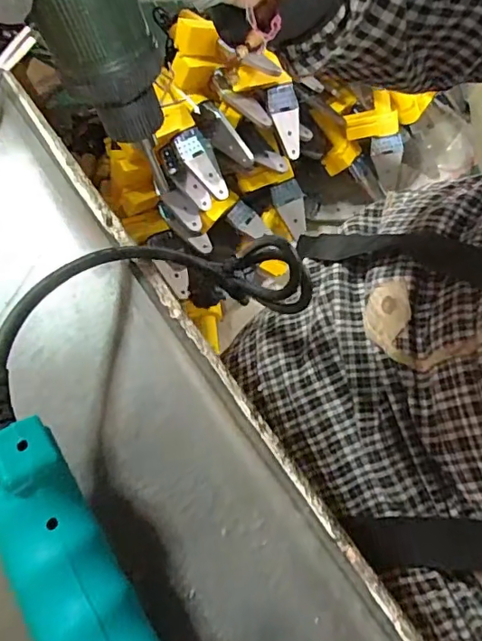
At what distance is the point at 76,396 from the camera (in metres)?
0.263

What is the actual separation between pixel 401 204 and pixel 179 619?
351 mm

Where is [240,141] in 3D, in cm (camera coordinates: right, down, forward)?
(-0.2, -36.9, 99.0)

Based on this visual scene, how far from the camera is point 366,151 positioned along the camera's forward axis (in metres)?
1.164

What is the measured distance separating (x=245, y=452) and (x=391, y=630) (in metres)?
0.091

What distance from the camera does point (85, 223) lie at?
0.283m

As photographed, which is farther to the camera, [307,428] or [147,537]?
[307,428]

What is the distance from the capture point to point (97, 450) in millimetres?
254

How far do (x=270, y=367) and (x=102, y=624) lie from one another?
0.274 meters

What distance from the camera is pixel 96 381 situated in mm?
265

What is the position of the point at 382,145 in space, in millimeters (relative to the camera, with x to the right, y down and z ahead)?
(340, -424, 1158)

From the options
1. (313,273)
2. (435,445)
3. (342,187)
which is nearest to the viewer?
(435,445)

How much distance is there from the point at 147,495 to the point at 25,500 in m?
0.066

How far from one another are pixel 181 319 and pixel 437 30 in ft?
0.678

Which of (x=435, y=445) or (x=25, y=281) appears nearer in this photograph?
(x=25, y=281)

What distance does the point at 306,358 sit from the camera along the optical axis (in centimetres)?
41.9

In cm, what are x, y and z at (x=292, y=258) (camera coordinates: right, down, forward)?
(3.2, -3.9, 30.6)

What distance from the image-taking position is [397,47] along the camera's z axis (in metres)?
0.237

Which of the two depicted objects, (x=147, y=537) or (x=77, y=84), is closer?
(x=77, y=84)

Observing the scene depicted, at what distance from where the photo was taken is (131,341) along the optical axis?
0.880 ft

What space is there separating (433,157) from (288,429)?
1050 mm

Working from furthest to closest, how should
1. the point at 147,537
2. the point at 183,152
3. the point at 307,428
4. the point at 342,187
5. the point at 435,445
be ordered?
the point at 342,187 → the point at 183,152 → the point at 307,428 → the point at 435,445 → the point at 147,537

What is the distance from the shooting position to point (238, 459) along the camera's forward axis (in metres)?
0.247
